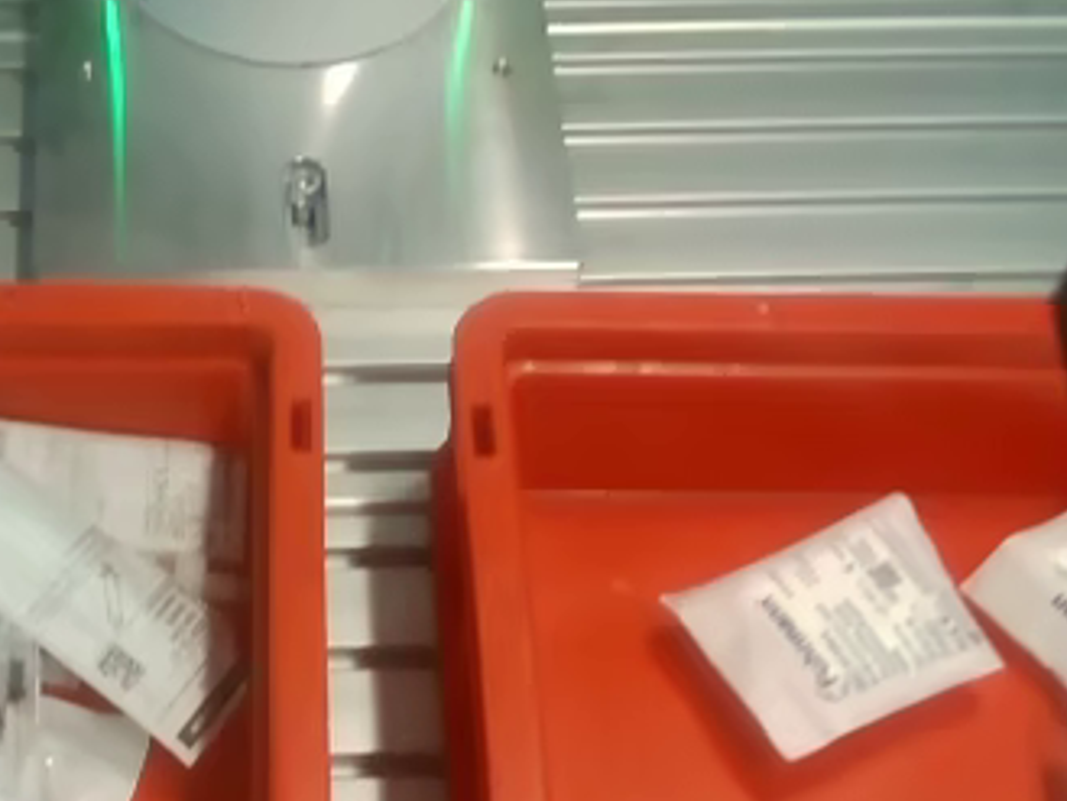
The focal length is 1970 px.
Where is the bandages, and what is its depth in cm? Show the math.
Location: (835, 617)
Opposite edges: (724, 682), (949, 580)
Apparent size = √((949 − 724)² + (682 − 580)²) = 247 px
Actual size ≈ 8.2 cm
Distance = focal length × actual size ÷ apparent size = 1970 × 8.2 ÷ 247 = 65.4 cm
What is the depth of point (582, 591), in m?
0.652
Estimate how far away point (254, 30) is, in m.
0.769
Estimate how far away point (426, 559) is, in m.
0.661
